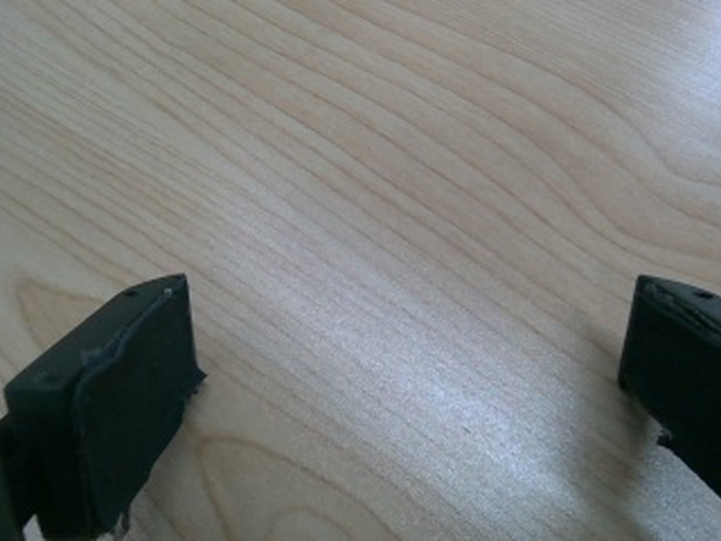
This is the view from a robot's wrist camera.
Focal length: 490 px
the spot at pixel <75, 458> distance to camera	5.7 centimeters
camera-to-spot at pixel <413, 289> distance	10.9 centimeters
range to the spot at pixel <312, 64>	14.3 centimeters
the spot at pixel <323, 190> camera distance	12.2 centimeters
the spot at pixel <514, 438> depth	9.4 centimeters
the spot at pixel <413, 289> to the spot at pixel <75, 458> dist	7.1 centimeters
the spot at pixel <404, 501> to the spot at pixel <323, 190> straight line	7.2 centimeters
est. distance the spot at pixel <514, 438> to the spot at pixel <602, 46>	12.0 centimeters
